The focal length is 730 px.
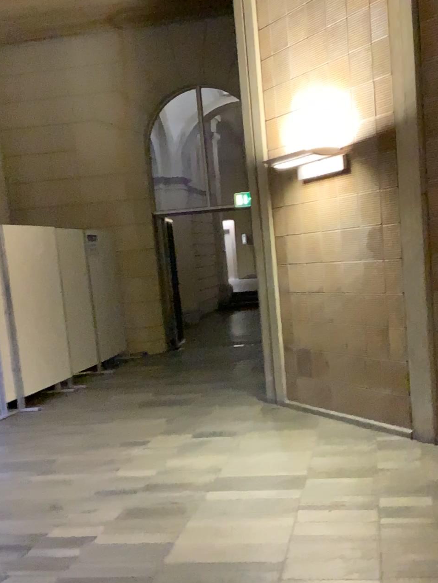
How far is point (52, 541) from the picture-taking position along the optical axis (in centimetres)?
387

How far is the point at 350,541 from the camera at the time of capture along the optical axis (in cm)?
352

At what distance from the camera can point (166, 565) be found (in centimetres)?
343

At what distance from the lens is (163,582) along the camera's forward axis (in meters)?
3.25

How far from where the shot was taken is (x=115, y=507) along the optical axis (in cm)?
432
